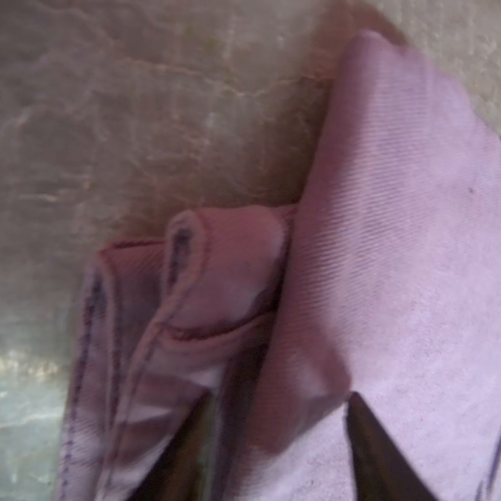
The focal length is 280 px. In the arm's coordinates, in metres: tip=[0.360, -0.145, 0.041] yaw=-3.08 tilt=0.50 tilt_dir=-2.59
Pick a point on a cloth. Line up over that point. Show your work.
Cloth: at (459, 286)
Going straight down, the gripper lands at: (280, 407)
Gap right in the picture ≈ 0.078 m
Gap up in the picture ≈ 0.030 m
Picture right, in the arm's axes = (cos(yaw), sin(yaw)) = (cos(-3.08), sin(-3.08)) = (-0.998, -0.062)
Picture up, in the arm's axes = (-sin(yaw), cos(yaw)) = (0.062, -0.998)
Move = gap right · picture right + gap up · picture up = 0.078 · (-0.998, -0.062) + 0.030 · (0.062, -0.998) = (-0.076, -0.035) m
New position = tip + move = (0.360, -0.145) + (-0.076, -0.035) = (0.284, -0.180) m
Length of the move = √((-0.076)² + (-0.035)²) = 0.084 m
Lined up before the move (within 0.02 m)? 0.084 ≥ 0.02, so no
